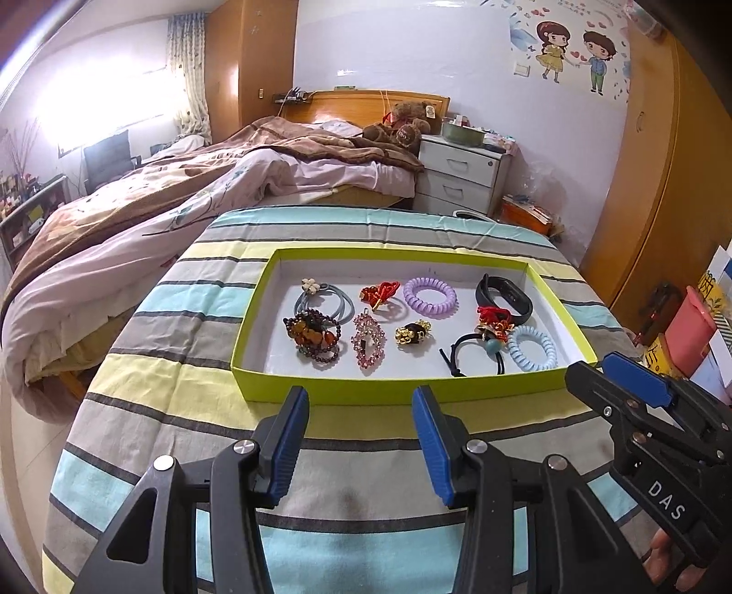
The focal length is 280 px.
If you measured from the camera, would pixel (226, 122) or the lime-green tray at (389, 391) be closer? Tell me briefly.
Closer: the lime-green tray at (389, 391)
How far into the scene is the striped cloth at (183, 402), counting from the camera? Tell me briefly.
It's 16.3 centimeters away.
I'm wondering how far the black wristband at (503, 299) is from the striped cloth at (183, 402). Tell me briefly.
Estimated: 31.1 centimeters.
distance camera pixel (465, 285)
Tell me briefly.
28.7 centimeters.
